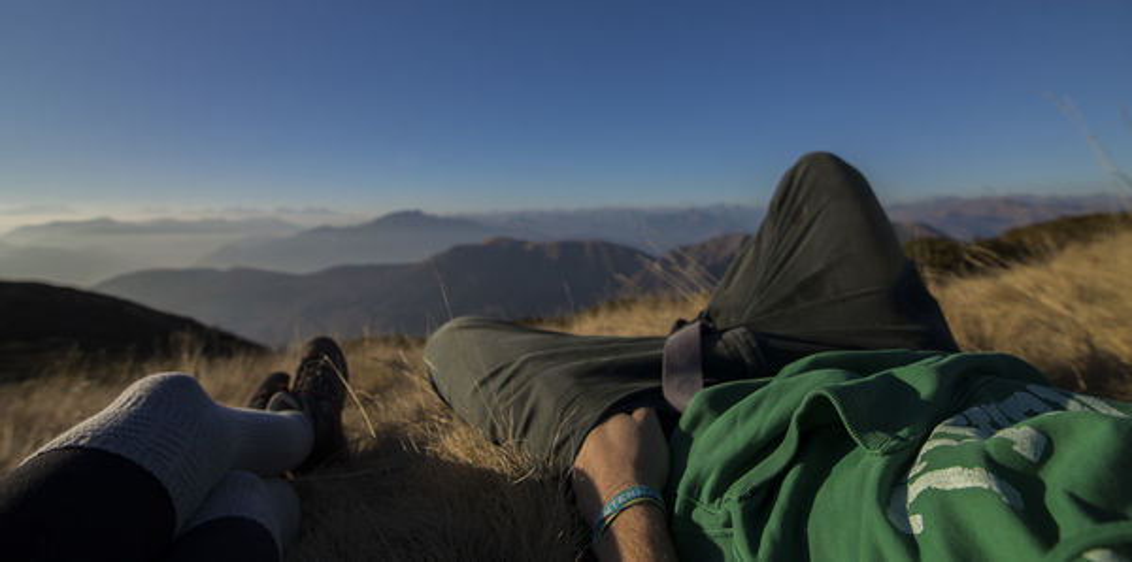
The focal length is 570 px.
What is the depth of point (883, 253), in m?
0.90
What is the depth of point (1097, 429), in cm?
40.6
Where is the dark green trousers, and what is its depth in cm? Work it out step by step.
Position in the image: (746, 323)
Edges: (455, 410), (900, 251)
Span in the image = √((900 − 455)² + (410 − 251)²) = 473 px
Actual span ≈ 75.5 cm
Depth = focal length × actual span ÷ span in the image = 570 × 75.5 ÷ 473 = 91.0 cm
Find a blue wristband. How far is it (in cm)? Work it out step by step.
Position in the image: (621, 506)
Edges: (591, 538), (655, 489)
Span in the image = √((655 − 591)² + (538 − 489)²) = 81 px
Actual span ≈ 8.5 cm
Depth = focal length × actual span ÷ span in the image = 570 × 8.5 ÷ 81 = 59.8 cm
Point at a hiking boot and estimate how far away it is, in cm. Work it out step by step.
Position in the image: (321, 398)
Edges: (321, 338), (323, 462)
Span in the image = √((323 − 321)² + (462 − 338)²) = 124 px
Actual span ≈ 23.6 cm
Depth = focal length × actual span ÷ span in the image = 570 × 23.6 ÷ 124 = 108.5 cm
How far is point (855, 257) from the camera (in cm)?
91.5
